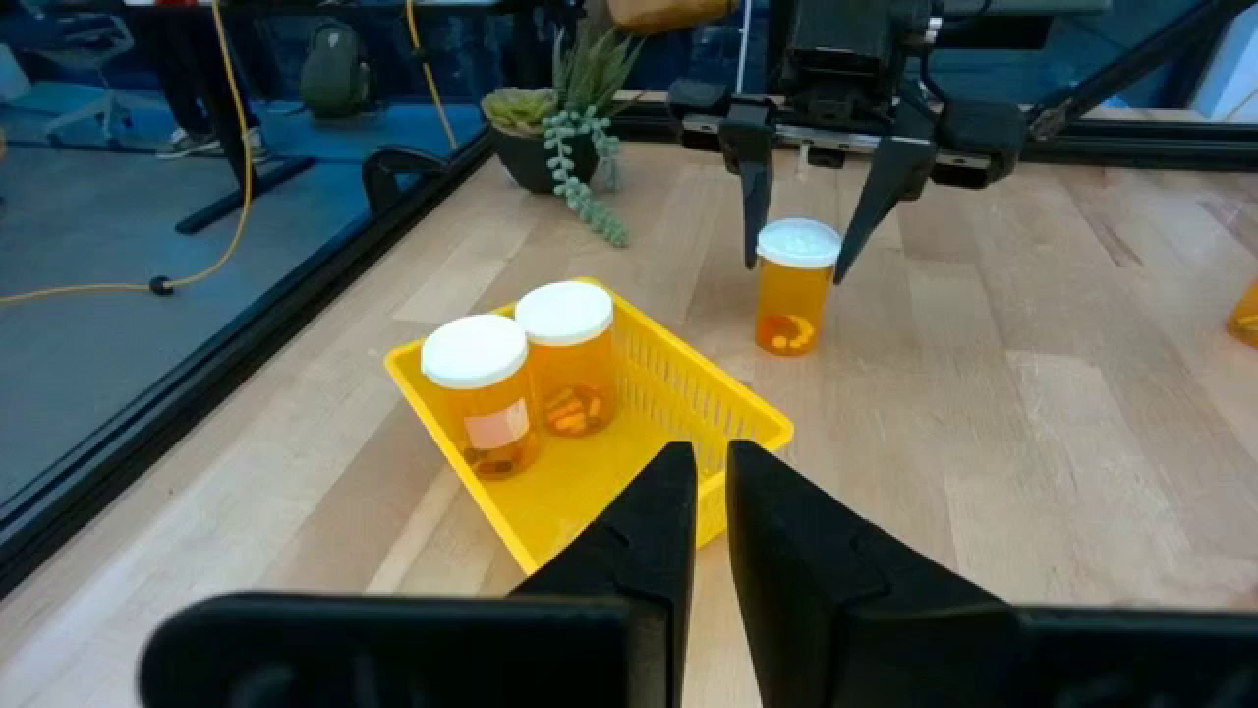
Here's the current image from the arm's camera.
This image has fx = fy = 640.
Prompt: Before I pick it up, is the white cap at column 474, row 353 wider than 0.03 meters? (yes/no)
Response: Yes

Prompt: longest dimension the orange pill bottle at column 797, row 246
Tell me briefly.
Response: My estimate is 0.076 meters.

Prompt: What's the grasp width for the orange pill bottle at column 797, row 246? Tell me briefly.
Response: It measures about 0.037 meters.

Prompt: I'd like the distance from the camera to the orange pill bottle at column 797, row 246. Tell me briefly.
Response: Close to 0.339 meters.

